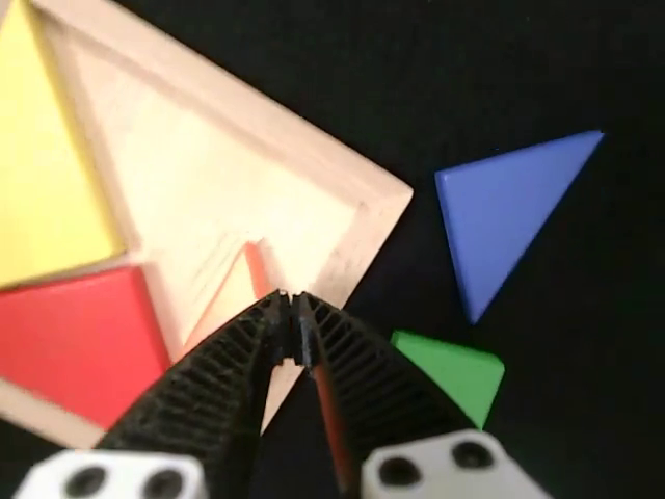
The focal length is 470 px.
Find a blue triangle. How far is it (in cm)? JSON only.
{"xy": [509, 208], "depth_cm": 13.9}
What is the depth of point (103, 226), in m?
0.133
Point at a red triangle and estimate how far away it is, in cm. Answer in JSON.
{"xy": [83, 343], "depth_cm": 13.9}
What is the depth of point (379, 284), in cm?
14.8
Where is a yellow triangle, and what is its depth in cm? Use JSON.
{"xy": [42, 177], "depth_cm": 13.1}
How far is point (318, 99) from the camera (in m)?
0.136
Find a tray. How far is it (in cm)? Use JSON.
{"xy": [343, 177], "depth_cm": 13.6}
